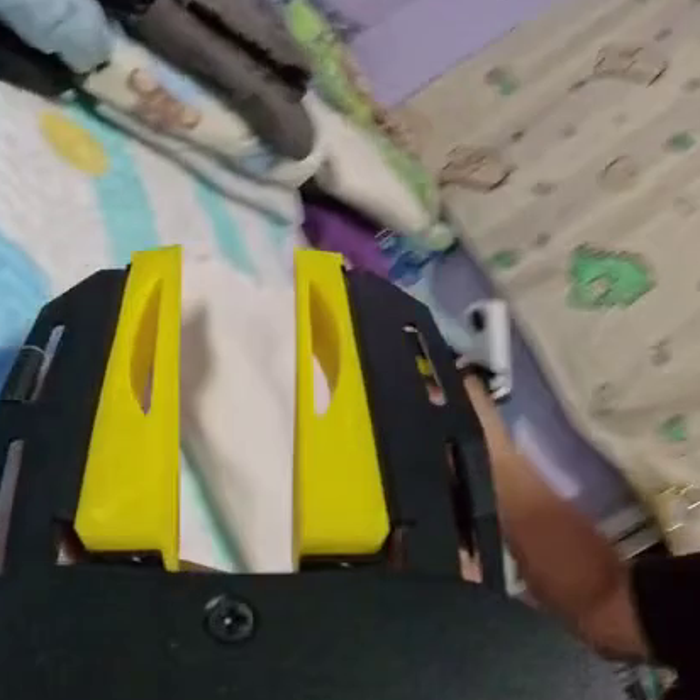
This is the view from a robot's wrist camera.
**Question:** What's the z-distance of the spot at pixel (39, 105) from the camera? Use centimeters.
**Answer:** 23.1

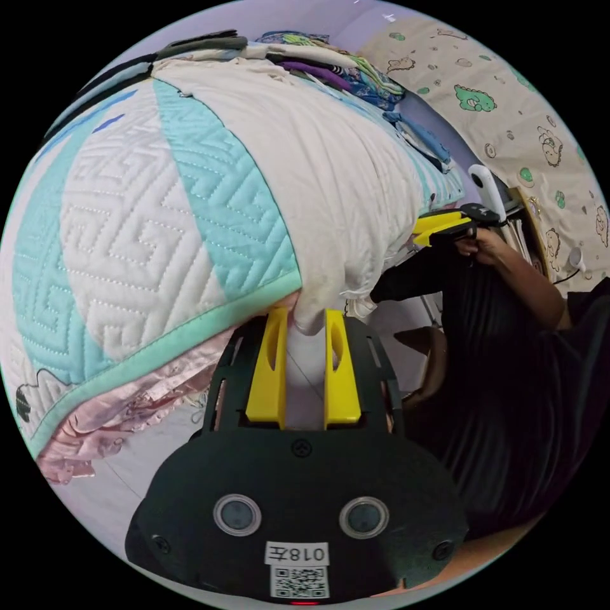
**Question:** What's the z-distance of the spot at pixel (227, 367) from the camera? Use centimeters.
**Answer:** 7.9

